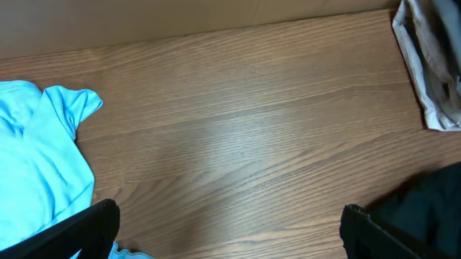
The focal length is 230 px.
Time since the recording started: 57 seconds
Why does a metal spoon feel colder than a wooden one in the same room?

Metal conducts heat away from your hand faster than wood does.

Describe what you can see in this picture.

A brown wood-grain surface fills most of the view, with a light blue cloth on the left. On the right there is a dark cloth lower down and something grey with a pale edge in the upper corner. Two dark gripper tips poke in at the bottom corners.

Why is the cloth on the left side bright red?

The cloth on the left isn't red; it is light blue.

distance left right from fingers to the point at column 36, row 158 (m)?

left 0.299

How much more forward travel do the fingers need to be level with the point at column 36, row 158 (m)? Leave out the unit.

0.228

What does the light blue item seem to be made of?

It seems to be made of soft fabric.

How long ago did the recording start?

57 seconds ago

